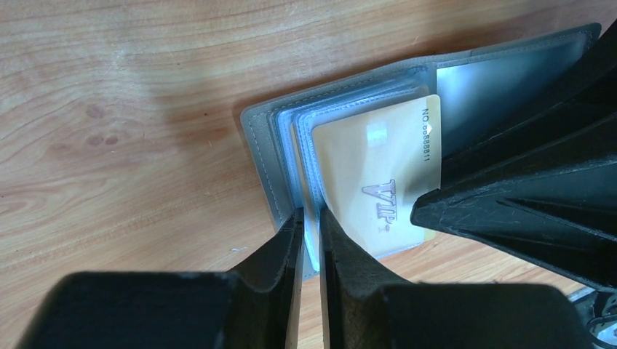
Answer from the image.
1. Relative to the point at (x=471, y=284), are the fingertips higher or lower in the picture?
higher
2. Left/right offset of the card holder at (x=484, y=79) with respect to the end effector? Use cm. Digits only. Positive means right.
7.5
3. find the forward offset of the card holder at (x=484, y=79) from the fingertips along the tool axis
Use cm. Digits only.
3.8
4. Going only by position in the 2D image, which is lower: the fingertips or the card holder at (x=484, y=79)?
the fingertips
